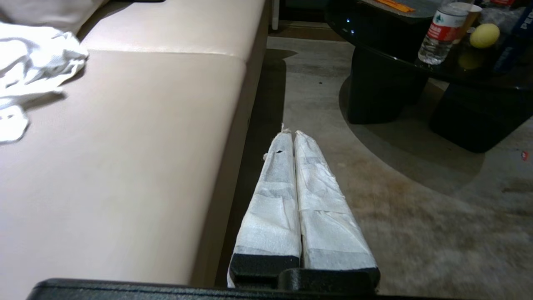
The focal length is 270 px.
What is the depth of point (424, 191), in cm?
94.5
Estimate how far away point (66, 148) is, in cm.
43.2
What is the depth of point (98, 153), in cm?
42.8
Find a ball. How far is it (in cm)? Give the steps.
Position in the image: (484, 35)
Edges: (484, 23), (484, 48)
Size in pixels = 48 − 23 = 25 px
Physical size ≈ 6.7 cm
Depth = focal length × physical size / size in pixels = 270 × 6.7 / 25 = 72.4 cm
